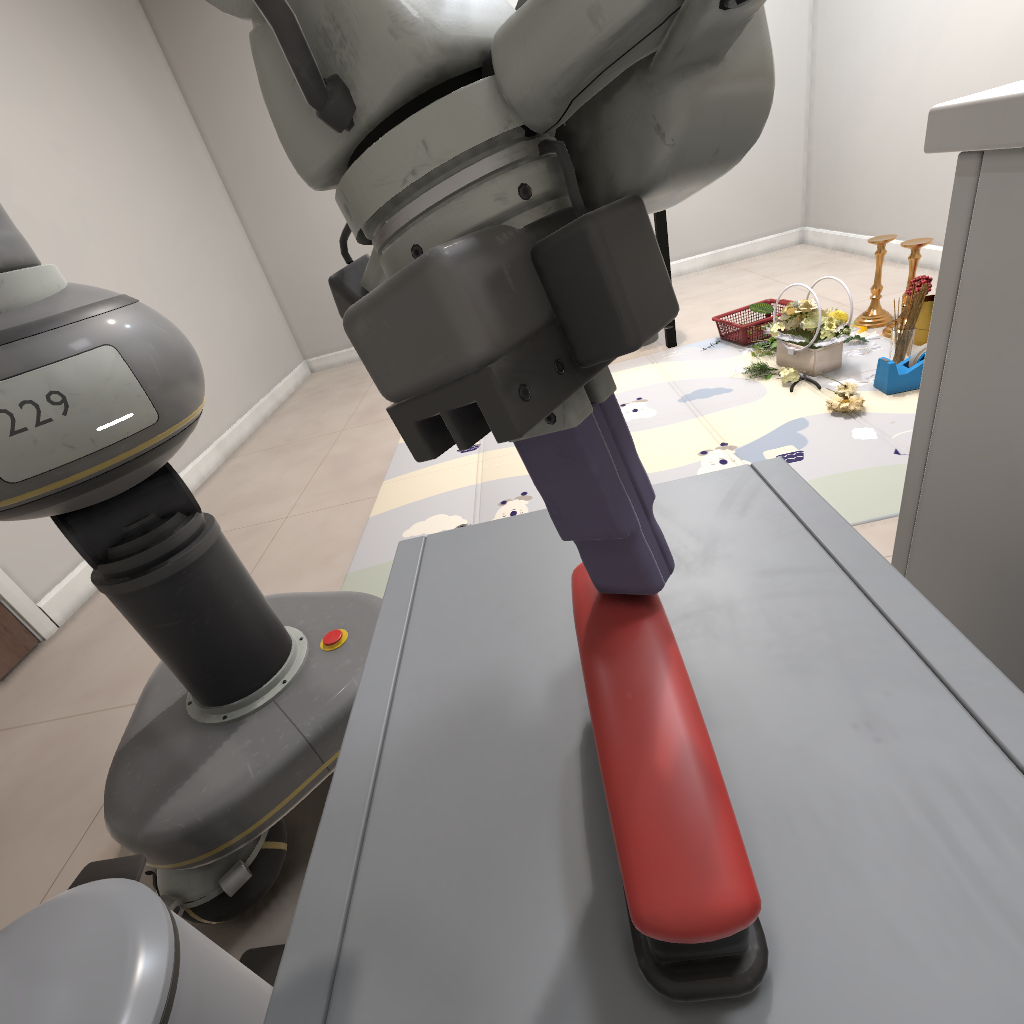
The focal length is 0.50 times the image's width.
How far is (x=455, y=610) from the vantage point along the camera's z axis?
1.030 feet

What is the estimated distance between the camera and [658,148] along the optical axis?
0.134 meters

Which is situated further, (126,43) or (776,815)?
(126,43)

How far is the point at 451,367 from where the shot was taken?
5.38 inches

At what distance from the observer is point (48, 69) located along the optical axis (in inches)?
84.36

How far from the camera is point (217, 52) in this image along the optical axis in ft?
9.732

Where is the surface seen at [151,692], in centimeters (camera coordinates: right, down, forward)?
(-60.5, 30.3, 89.0)

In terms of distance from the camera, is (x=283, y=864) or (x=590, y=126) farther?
(x=283, y=864)

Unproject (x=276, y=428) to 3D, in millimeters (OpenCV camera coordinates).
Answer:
(-1307, -463, 2942)

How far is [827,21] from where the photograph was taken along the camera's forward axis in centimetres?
282.5

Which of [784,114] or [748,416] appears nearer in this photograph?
[748,416]

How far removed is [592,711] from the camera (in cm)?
17.8

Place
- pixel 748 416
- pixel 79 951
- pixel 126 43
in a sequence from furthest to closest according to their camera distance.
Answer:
pixel 126 43 > pixel 748 416 > pixel 79 951

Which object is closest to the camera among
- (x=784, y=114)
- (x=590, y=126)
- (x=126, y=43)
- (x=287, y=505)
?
(x=590, y=126)

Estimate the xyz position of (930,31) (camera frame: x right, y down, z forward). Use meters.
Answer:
(1.746, -2.005, 2.211)

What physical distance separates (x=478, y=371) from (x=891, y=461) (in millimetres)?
1543

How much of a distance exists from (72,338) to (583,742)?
0.608m

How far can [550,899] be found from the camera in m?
0.178

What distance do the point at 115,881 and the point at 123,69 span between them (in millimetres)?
3616

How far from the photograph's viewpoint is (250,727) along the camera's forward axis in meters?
0.769

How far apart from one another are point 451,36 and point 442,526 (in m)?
1.509

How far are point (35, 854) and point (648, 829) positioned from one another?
1372 millimetres

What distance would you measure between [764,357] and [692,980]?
2.275 meters
